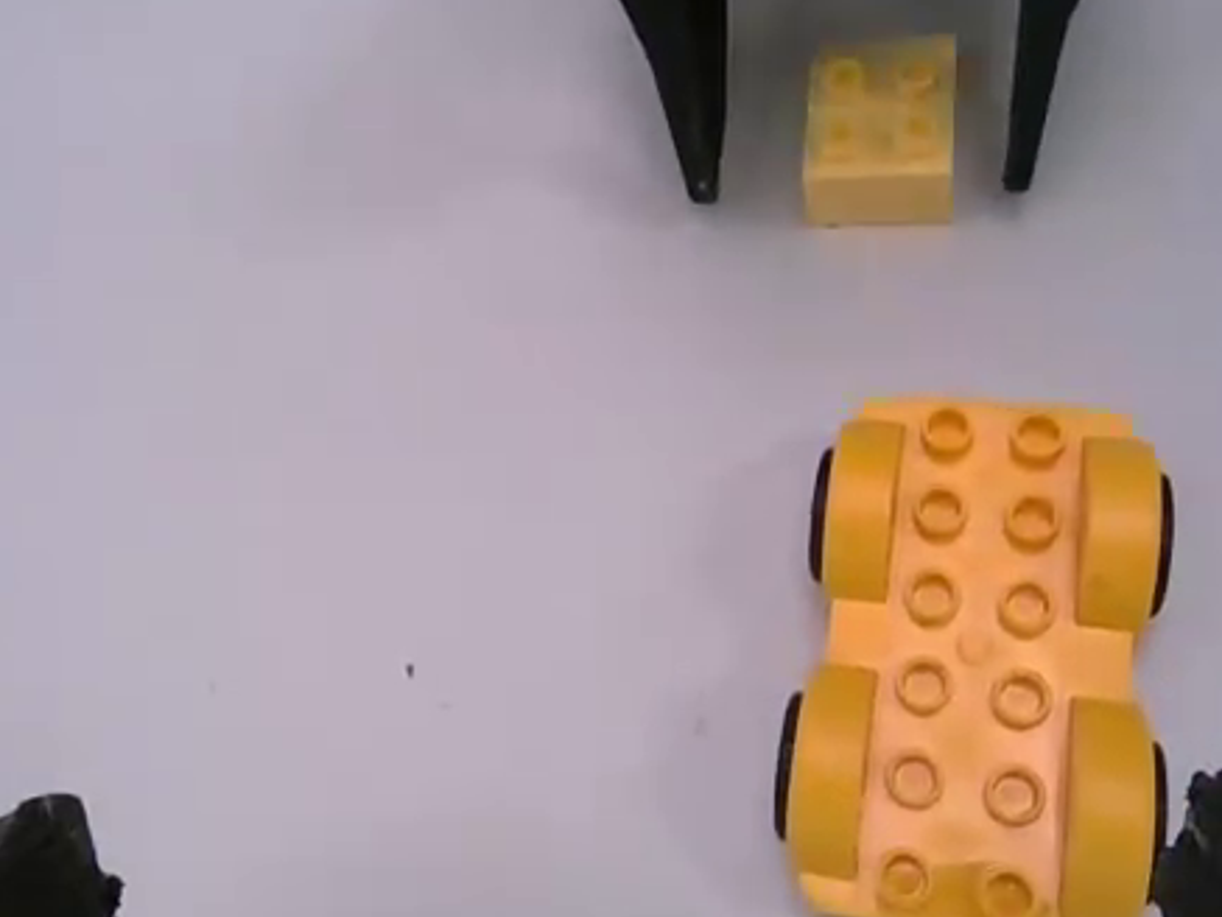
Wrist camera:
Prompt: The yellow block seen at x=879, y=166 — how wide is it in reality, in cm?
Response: 3.0 centimeters

